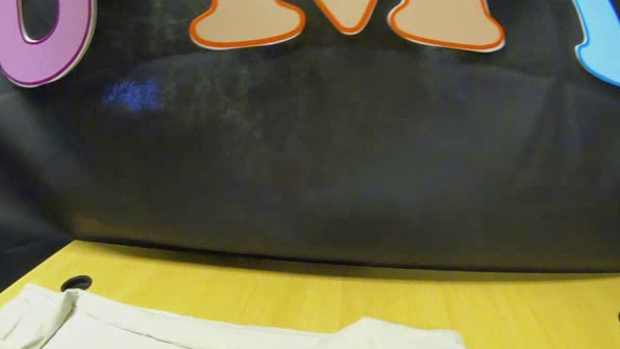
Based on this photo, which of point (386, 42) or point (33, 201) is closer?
point (386, 42)

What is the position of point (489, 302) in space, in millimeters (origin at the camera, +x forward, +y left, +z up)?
(389, -256, -183)

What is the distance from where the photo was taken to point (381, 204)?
426 millimetres

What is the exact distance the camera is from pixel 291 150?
41.1 centimetres

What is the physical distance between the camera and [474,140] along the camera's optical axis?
1.238ft

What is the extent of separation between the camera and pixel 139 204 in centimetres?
46.9

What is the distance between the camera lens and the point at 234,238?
479 millimetres

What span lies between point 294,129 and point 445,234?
253mm

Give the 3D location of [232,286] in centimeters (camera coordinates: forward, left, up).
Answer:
(45.0, 11.0, -18.1)

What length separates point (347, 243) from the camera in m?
0.458

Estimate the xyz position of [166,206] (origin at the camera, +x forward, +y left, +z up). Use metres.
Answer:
(0.465, 0.212, -0.049)

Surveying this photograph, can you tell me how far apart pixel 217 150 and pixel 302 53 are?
0.573 ft

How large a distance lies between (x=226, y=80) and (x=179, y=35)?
8.9cm

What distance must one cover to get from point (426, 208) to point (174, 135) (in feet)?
1.121

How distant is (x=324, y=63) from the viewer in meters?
0.365

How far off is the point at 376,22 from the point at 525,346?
17.83 inches

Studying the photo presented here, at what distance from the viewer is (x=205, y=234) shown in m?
0.482

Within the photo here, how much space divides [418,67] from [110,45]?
375 millimetres

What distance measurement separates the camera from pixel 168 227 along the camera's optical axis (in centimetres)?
48.4
